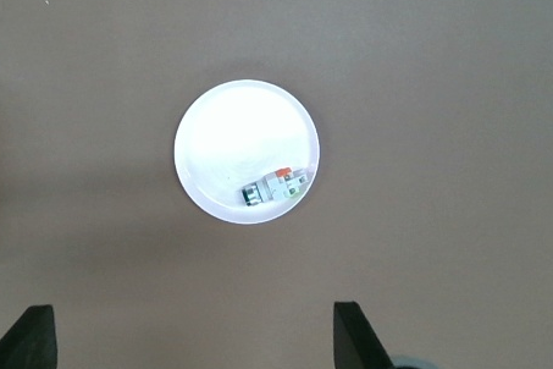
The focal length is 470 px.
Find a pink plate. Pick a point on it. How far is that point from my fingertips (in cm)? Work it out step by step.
Where the fingertips would meet: pixel (195, 312), depth ≈ 16.4 cm
Pink plate: pixel (247, 149), depth ≈ 61.7 cm
Forward = object depth − fingertip depth = 61.7 − 16.4 = 45.3 cm
Right of the fingertips ≈ 3.8 cm
Down from the fingertips ≈ -4.7 cm
Distance = √(forward² + right² + down²) = √(45.3² + 3.8² + (-4.7)²) = 45.7 cm
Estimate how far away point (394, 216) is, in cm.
62.6
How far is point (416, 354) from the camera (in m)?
0.646
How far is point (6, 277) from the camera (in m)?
0.646
